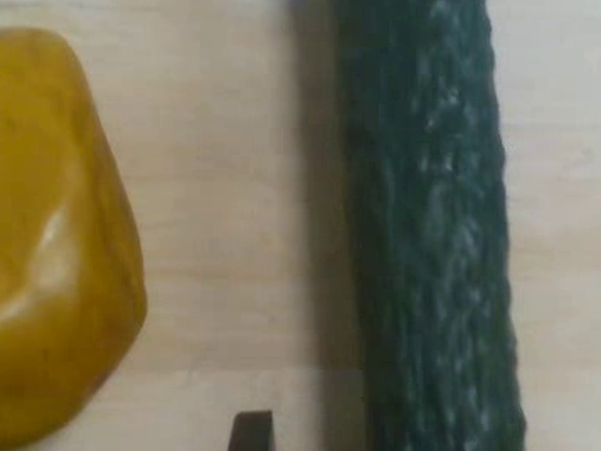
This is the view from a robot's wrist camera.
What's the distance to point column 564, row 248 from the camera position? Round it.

From the lens, point column 564, row 248 is about 0.26 m away.

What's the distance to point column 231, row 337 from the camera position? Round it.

From the lens, point column 231, row 337 is about 0.24 m away.

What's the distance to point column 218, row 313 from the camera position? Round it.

From the lens, point column 218, row 313 is about 0.24 m away.

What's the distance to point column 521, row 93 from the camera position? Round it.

From the lens, point column 521, row 93 is about 0.27 m away.

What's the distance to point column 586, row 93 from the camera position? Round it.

From the lens, point column 586, row 93 is about 0.28 m away.

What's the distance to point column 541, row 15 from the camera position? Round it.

From the lens, point column 541, row 15 is about 0.29 m away.

